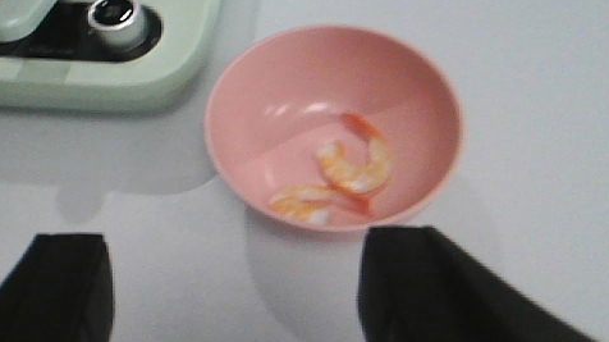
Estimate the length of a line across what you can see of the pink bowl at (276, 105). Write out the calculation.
Real size ≈ 13.0 cm
Opposite edges: (205, 128), (462, 128)
Size in the image = 462 - 205 = 257 px
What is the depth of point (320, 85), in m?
0.38
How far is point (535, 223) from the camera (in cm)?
34.0
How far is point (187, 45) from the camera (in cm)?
37.4
